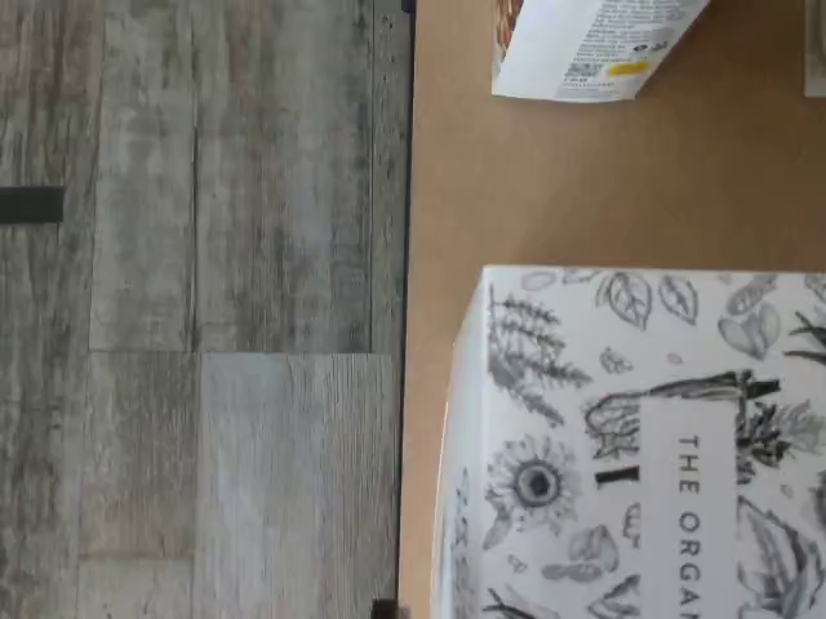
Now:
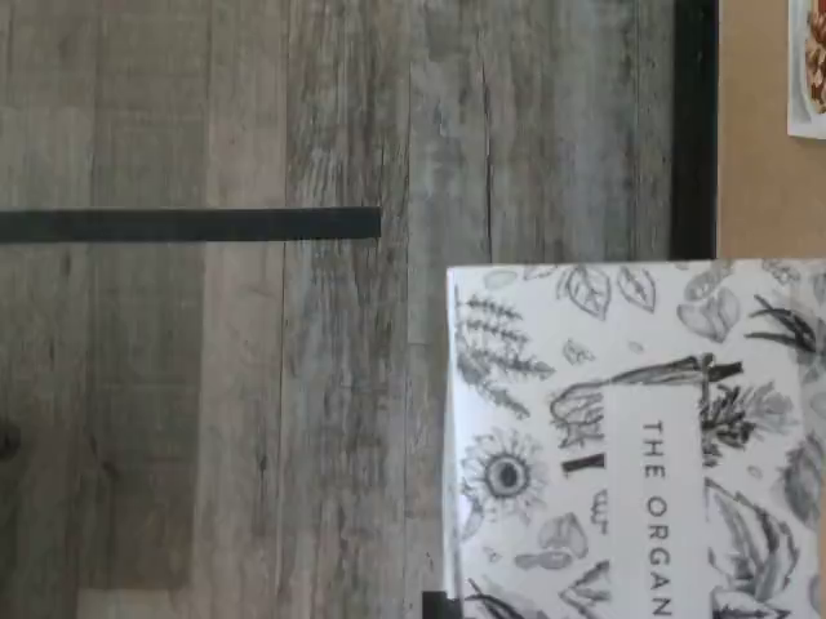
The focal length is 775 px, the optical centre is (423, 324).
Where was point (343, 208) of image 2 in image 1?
[20, 188]
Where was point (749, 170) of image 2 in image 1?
[446, 135]
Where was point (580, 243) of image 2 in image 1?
[303, 230]
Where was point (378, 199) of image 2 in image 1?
[62, 177]
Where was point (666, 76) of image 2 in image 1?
[406, 39]
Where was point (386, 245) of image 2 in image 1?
[68, 231]
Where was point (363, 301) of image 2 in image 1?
[38, 298]
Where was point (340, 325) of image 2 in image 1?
[8, 327]
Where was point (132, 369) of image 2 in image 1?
out of view
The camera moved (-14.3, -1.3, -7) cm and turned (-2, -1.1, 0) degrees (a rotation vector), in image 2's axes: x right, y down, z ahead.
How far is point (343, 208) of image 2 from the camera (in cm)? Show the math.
Same point in image 1: (20, 188)
Lens distortion: small
Corrected for the turn = (20, 188) rotated by (2, 1.1, 0) degrees = (36, 161)
Shift in x = 36 - 343 = -307 px
Pixels from centre = 36 - 423 = -387 px
Depth = (focal length * move right - pixels from centre * move ahead) / shift = (775 * (-14.3) - (-387) * (-7)) / (-307) = (-11082.5 - 2709) / (-307) = -13791.5 / (-307) = 44.9 cm
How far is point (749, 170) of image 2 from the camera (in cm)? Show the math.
Same point in image 1: (446, 135)
Lens distortion: small
Corrected for the turn = (446, 135) rotated by (2, 1.1, 0) degrees = (461, 106)
Shift in x = 461 - 749 = -288 px
Pixels from centre = 461 - 423 = 38 px
Depth = (focal length * move right - pixels from centre * move ahead) / shift = (775 * (-14.3) - 38 * (-7)) / (-288) = (-11082.5 - (-266)) / (-288) = -10816.5 / (-288) = 37.6 cm
